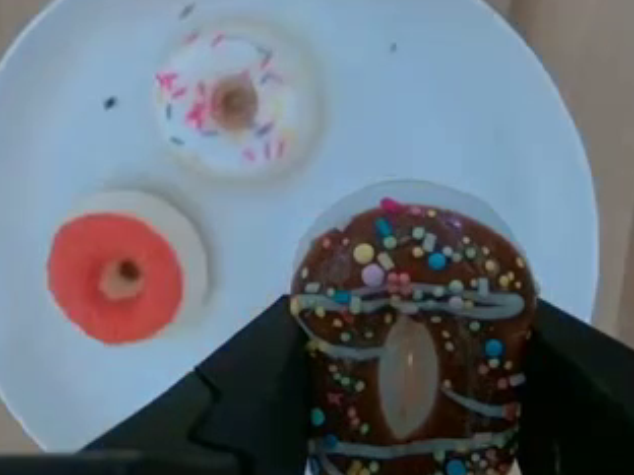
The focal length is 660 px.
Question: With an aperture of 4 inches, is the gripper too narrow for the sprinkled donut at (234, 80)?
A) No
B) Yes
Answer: A

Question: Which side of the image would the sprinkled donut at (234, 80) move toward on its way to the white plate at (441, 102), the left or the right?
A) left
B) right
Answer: B

